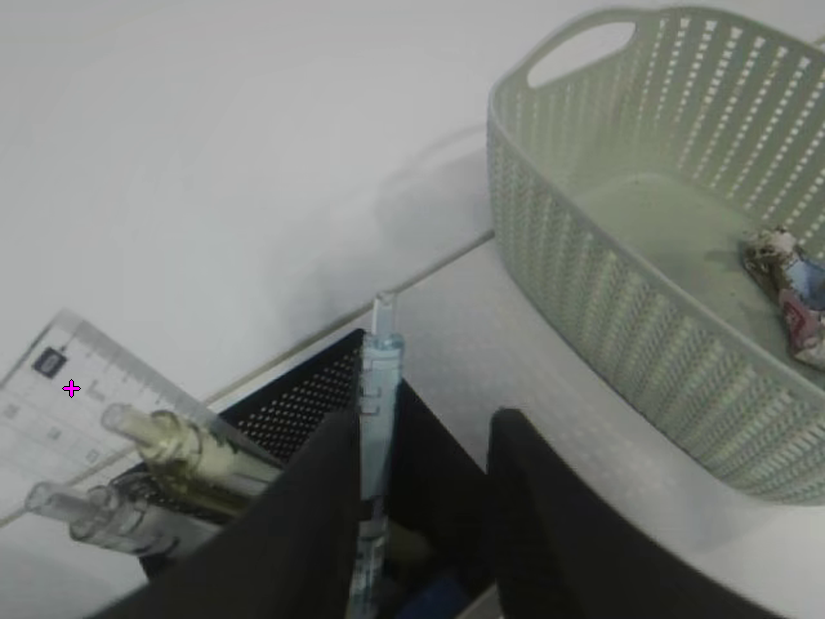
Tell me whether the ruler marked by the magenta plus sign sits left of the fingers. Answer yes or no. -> yes
